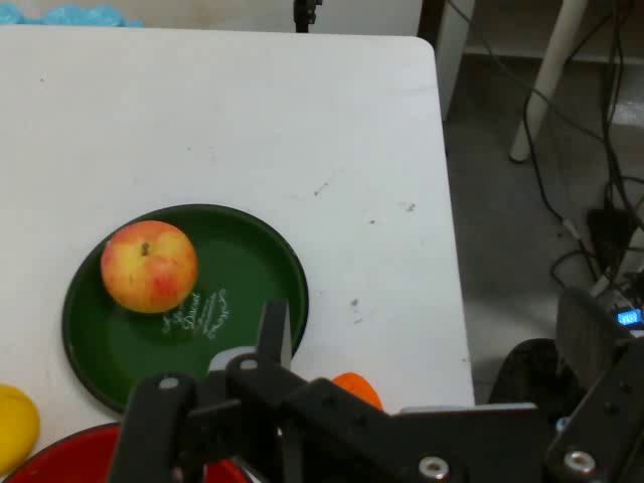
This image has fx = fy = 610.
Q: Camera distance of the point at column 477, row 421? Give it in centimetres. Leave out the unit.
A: 12
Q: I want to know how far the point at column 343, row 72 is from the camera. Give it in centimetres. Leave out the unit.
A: 78
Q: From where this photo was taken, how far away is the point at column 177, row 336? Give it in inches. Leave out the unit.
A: 22
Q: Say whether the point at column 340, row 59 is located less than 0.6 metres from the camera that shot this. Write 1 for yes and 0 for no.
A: 0
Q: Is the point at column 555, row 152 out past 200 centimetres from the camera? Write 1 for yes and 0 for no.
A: 0
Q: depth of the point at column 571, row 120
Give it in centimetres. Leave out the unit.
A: 163
